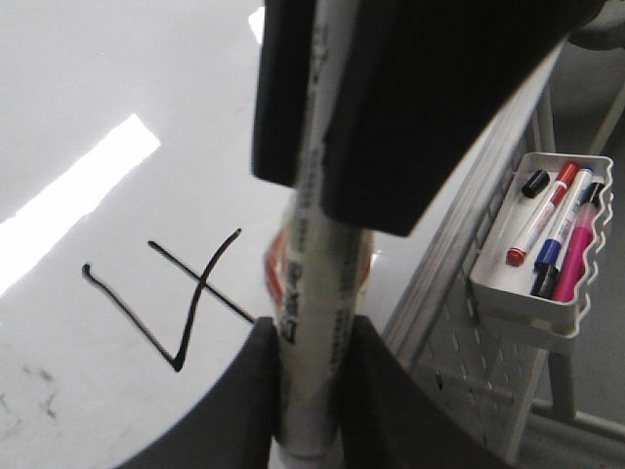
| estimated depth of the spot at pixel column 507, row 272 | 45.2 centimetres |
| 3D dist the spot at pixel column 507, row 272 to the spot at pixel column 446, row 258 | 21.7 centimetres |
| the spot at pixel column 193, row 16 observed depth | 29.9 centimetres |
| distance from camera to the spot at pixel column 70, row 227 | 21.5 centimetres |
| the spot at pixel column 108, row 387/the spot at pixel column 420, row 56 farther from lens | the spot at pixel column 108, row 387 |
